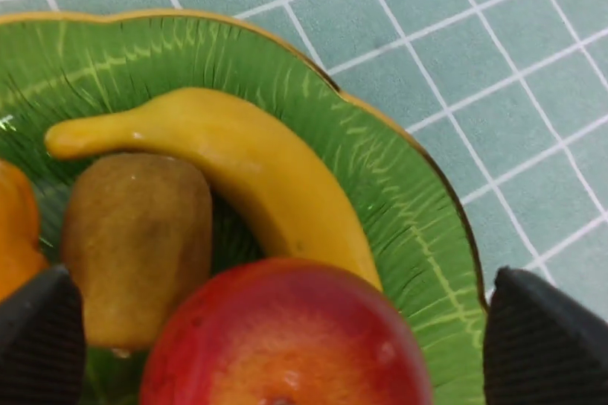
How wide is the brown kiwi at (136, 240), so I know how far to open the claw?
It measures about 4.6 cm.
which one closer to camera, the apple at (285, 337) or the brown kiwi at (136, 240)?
Closer: the apple
